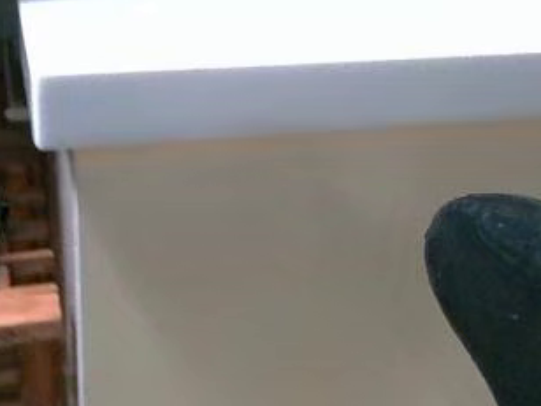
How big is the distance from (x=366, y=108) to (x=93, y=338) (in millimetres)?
184

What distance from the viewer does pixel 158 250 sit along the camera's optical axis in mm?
360

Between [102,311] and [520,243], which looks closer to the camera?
[520,243]

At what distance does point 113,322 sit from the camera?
375 mm

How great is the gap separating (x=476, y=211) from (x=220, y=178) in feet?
0.843

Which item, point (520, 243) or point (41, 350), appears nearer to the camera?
point (520, 243)

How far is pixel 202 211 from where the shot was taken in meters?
0.356

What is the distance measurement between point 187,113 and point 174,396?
0.179 metres

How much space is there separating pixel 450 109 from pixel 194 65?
0.134 m

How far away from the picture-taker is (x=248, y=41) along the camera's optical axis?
0.353 metres

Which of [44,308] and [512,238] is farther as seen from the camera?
[44,308]

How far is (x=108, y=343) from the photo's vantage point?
0.382 metres

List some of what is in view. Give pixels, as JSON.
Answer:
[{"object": "white counter", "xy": [339, 34]}]

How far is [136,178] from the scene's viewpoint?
1.096ft

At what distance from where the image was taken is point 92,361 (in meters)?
0.385

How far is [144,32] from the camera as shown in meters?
0.357

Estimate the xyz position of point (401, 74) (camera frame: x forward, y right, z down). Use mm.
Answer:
(350, 61, -62)

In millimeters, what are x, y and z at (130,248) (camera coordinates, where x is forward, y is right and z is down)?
(354, -71, 23)
